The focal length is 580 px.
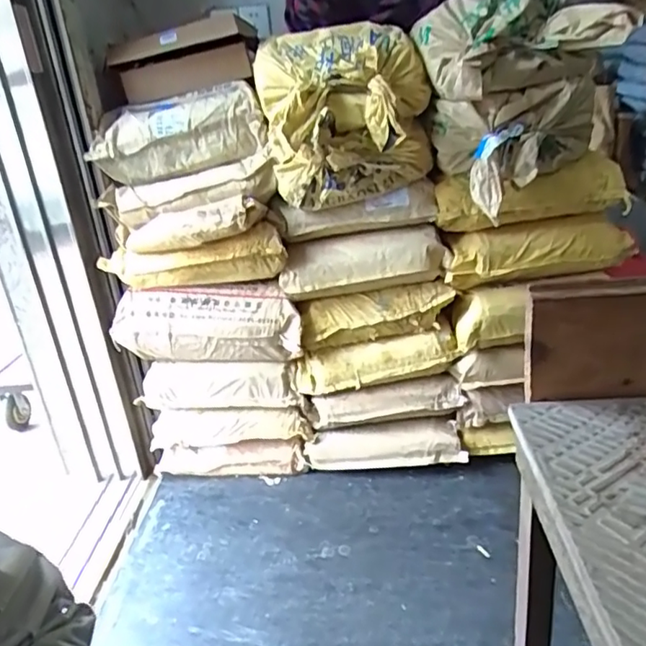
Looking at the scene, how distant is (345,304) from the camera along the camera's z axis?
1.423 metres

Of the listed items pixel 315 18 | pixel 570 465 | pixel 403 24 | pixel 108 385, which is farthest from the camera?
pixel 108 385

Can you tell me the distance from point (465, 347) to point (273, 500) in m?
0.626

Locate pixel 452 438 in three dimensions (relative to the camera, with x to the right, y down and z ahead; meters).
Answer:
(0.333, 0.298, 1.487)

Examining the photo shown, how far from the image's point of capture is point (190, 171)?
1329mm

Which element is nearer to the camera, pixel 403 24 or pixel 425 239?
pixel 403 24

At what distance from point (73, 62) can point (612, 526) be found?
4.312 feet

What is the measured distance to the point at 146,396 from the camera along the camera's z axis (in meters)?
1.487

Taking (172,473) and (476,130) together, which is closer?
(476,130)

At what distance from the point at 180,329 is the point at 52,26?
692 mm

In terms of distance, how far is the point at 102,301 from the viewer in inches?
55.74

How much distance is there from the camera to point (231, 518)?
1.458 m

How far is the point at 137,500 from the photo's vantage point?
1.547 meters

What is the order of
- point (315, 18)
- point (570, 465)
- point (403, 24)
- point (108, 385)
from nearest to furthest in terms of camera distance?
point (570, 465)
point (403, 24)
point (315, 18)
point (108, 385)

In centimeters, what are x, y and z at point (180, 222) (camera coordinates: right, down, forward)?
(-31.8, -22.4, 128.9)

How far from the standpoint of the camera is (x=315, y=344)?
4.789 feet

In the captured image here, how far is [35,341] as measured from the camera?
1459mm

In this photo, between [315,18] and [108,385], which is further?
[108,385]

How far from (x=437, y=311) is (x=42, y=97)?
3.276 feet

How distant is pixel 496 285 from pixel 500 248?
103 millimetres

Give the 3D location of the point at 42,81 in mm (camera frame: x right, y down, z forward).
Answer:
(-587, -507, 1211)

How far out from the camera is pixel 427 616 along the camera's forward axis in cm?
115.1

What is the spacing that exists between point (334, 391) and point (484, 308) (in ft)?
1.416
